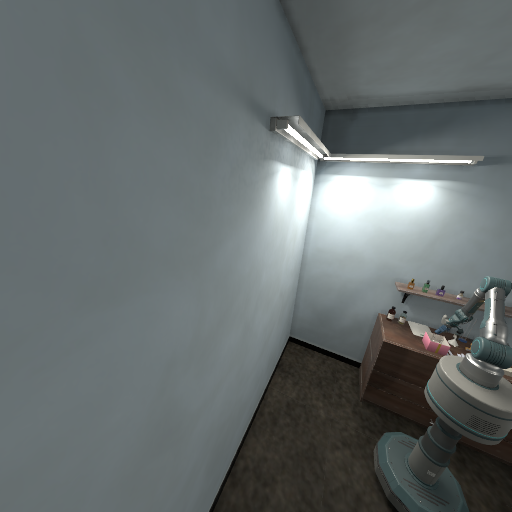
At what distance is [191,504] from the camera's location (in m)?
1.007

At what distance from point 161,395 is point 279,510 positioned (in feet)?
5.034

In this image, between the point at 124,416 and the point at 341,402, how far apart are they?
2.235 metres

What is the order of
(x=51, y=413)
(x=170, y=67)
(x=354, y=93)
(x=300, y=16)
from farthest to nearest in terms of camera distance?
1. (x=354, y=93)
2. (x=300, y=16)
3. (x=170, y=67)
4. (x=51, y=413)

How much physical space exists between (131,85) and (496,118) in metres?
2.299

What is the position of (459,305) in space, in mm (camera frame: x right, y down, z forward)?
(1711, 416, 1686)

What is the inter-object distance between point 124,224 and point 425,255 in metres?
2.311

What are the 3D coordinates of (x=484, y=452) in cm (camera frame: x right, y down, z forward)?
(195.2, 167.8, 171.3)

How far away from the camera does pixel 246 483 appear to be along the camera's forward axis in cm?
145.8

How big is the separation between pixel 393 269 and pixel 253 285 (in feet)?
5.280

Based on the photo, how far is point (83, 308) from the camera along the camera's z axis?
1.234ft

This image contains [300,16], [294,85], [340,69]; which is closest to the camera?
[300,16]

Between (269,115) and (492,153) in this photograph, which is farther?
(492,153)

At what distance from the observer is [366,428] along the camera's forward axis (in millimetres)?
1843

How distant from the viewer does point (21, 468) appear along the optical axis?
1.122ft

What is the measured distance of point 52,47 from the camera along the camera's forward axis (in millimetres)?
273

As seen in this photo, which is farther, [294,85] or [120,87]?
[294,85]

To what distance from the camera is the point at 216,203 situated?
2.207ft

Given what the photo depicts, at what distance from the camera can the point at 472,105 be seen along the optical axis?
1.452 meters

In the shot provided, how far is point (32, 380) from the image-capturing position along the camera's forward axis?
33.0 cm

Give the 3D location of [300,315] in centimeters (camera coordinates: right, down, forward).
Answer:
(57.6, 77.0, 259.6)

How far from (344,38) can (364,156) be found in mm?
948
